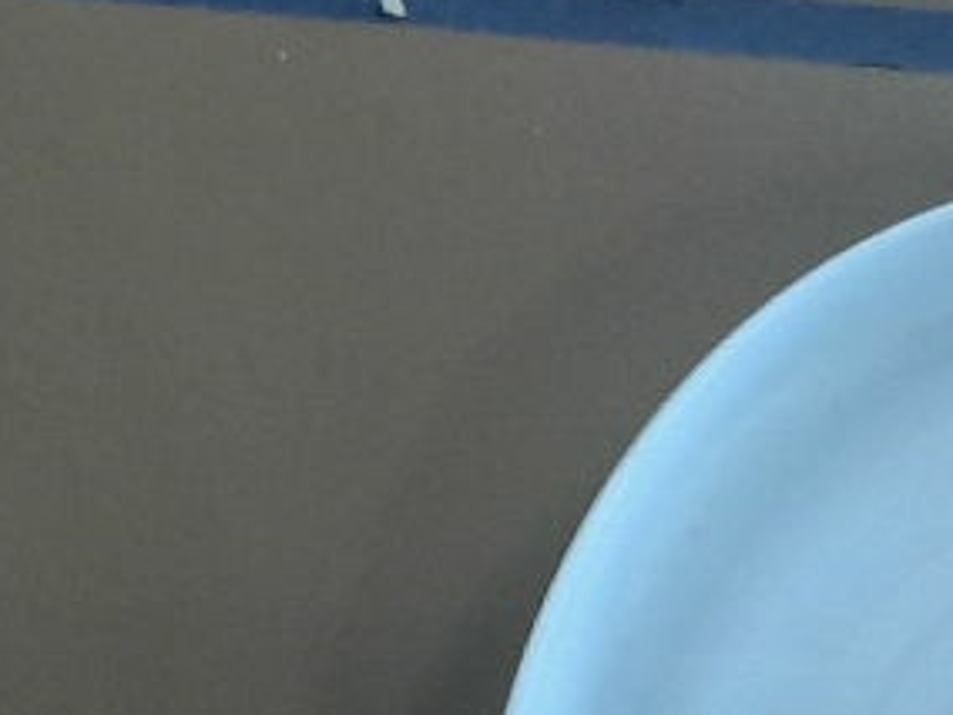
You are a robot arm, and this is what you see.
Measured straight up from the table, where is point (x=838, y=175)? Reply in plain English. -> Point (x=838, y=175) is 0.0 cm above the table.
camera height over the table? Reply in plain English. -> The lens's height over the table is 18.5 cm.
